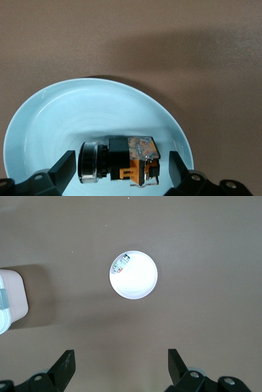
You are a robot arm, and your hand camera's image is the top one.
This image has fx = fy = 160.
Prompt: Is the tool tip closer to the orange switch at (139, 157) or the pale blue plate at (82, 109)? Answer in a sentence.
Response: The closer one is the orange switch.

